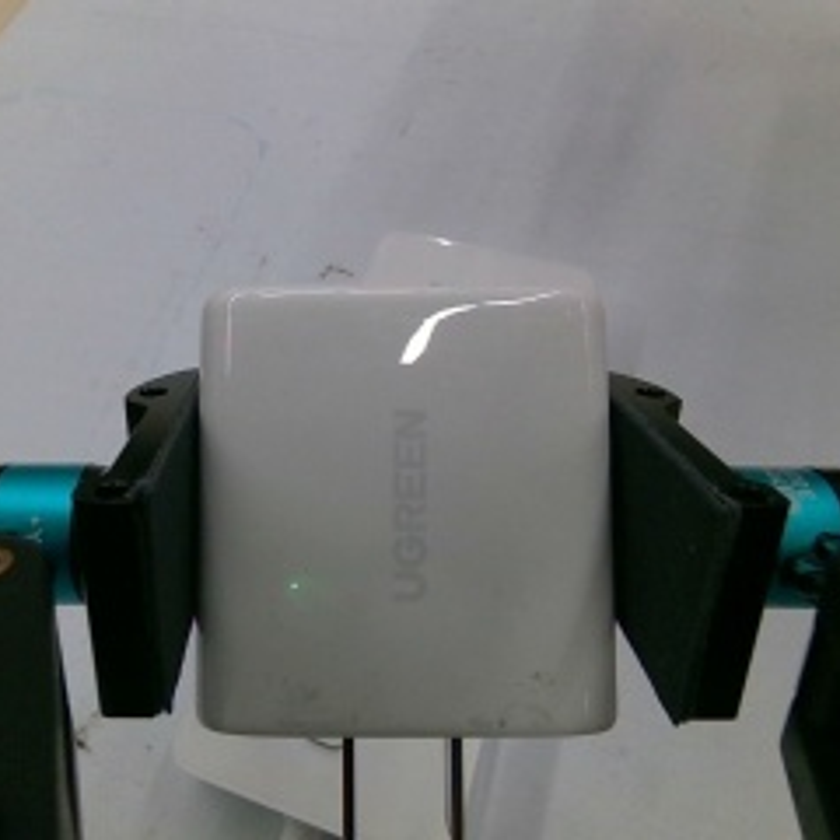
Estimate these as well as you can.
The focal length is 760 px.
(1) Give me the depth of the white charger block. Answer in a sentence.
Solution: Its depth is about 9.4 centimeters.
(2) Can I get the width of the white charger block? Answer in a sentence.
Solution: It measures about 5.1 centimeters.
